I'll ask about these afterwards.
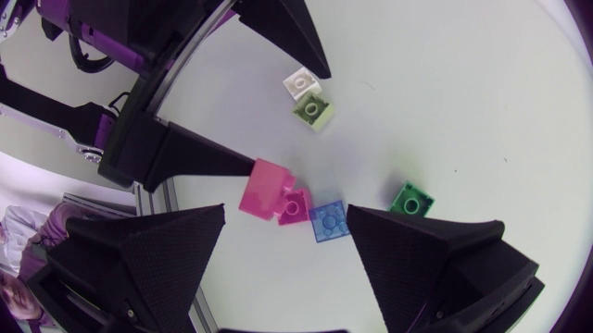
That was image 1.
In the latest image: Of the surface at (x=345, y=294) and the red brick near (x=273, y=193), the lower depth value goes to the red brick near (x=273, y=193).
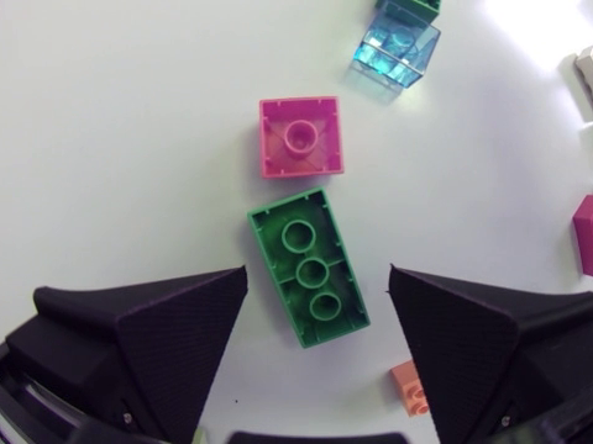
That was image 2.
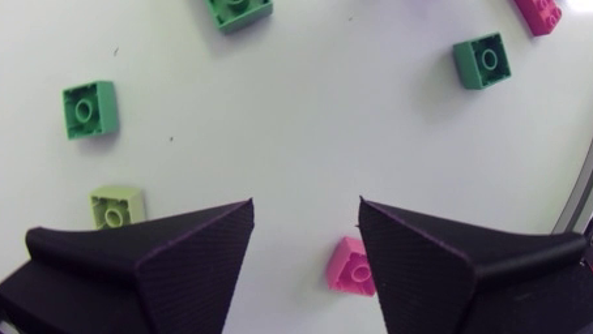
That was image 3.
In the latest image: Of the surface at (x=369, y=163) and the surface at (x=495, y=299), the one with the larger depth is the surface at (x=369, y=163).
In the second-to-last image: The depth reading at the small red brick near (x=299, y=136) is 10.8 centimetres.
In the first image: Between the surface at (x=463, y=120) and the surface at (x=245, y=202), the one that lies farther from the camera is the surface at (x=463, y=120).
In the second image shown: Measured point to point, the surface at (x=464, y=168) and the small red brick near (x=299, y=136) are 9.0 centimetres apart.
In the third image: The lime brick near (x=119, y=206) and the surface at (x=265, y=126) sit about 10.6 centimetres from each other.
